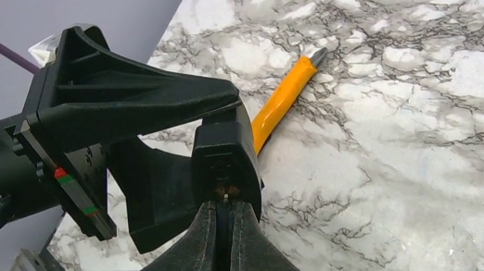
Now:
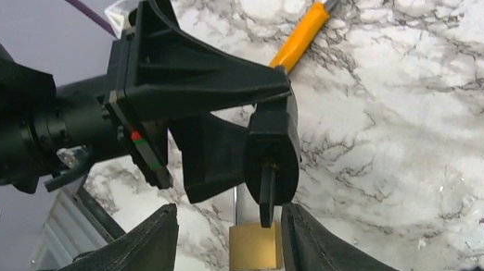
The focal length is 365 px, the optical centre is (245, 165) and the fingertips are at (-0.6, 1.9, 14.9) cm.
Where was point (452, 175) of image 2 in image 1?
[462, 236]
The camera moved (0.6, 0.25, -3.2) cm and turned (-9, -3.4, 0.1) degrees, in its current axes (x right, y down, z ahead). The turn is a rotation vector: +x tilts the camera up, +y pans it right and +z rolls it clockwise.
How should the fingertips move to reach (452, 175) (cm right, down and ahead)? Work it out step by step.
Same point in image 1: (462, 236)
Lens distortion: small
With the camera's turn undone = (462, 236) rotated by (9, 3.4, -0.1) degrees = (488, 179)
Disparity in x = 488 − 452 = 36 px
Pixels from centre = 488 − 245 = 243 px
Depth = (focal length × move right − pixels from centre × move ahead) ÷ disparity = (365 × 0.6 − 243 × (-3.2)) ÷ 36 = (219 − (-777.6)) ÷ 36 = 996.6 ÷ 36 = 27.7 cm
Right of the camera ≈ 15.9 cm
Down from the camera ≈ 0.8 cm
From the fingertips = (right, down, depth) − fingertips = (15.9, 0.8, 27.7) − (-0.6, 1.9, 14.9) = (16.5, -1.1, 12.8) cm
Between the fingers? no
